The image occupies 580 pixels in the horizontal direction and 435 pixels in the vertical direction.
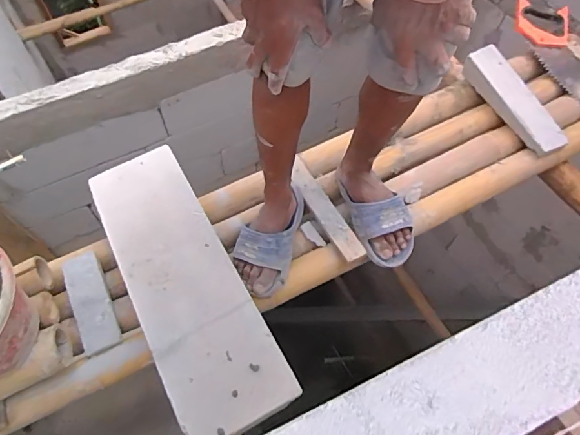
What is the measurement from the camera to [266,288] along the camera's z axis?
2.791 feet

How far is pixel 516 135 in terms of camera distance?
105.2cm

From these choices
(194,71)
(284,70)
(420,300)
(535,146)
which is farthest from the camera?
(420,300)

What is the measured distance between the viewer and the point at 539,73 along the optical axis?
3.711 ft

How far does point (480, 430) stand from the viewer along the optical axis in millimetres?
335

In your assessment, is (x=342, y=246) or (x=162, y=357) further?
(x=342, y=246)

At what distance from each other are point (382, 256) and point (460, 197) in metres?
0.23

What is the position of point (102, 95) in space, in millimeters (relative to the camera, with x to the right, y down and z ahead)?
(-593, -385, 1272)

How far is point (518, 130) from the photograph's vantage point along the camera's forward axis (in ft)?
3.43

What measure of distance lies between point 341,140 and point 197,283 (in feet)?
1.55

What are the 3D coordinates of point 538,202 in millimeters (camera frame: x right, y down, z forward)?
(1006, -69, 1908)

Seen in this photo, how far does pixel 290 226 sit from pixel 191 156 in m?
0.91

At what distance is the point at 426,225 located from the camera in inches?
38.05

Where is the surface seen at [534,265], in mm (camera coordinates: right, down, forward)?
(1031, 196, 2006)

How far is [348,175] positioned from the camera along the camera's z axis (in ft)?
2.98

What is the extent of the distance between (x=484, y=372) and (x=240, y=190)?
0.72 meters

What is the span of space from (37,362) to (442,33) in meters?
0.80

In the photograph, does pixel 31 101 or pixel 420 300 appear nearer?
pixel 31 101

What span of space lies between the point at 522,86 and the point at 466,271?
5.007 feet

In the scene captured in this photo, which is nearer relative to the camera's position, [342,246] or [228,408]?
[228,408]

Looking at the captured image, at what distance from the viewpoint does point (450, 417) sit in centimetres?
33.6

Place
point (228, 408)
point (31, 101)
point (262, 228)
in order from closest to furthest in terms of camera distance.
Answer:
point (228, 408) < point (262, 228) < point (31, 101)

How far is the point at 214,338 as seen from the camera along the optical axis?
762mm
